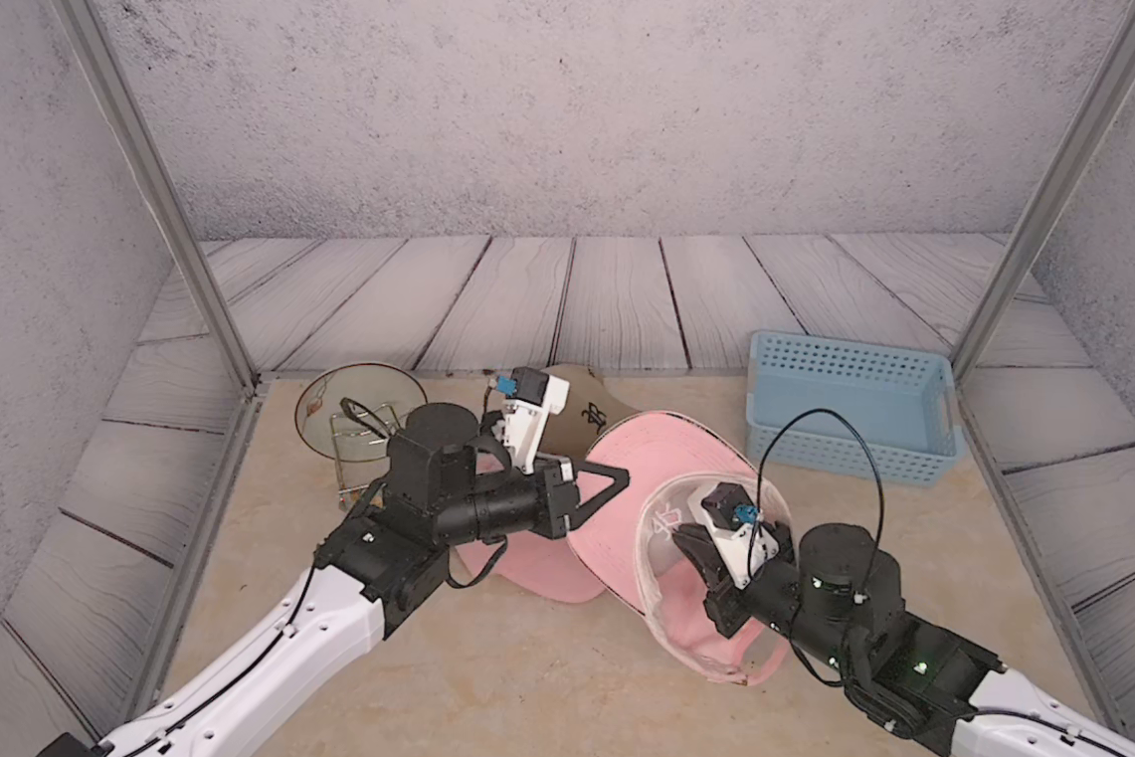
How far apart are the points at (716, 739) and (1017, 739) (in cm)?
41.0
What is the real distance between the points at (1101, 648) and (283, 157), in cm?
122.6
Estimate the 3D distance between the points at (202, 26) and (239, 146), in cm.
14.6
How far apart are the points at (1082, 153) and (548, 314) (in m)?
0.74
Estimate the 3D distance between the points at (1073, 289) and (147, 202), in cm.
122.9
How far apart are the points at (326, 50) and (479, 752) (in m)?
0.84
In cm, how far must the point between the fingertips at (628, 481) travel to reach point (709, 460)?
7.8
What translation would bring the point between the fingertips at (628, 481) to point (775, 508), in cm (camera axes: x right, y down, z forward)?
14.6, 2.8, 3.2
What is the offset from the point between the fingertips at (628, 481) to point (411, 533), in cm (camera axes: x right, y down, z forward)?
-18.1, 3.3, -10.5
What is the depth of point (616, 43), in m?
0.89
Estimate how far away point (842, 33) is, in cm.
87.3
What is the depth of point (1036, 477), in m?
1.08
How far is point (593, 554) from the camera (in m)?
0.69
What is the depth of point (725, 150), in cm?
98.2
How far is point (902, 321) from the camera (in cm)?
119.5
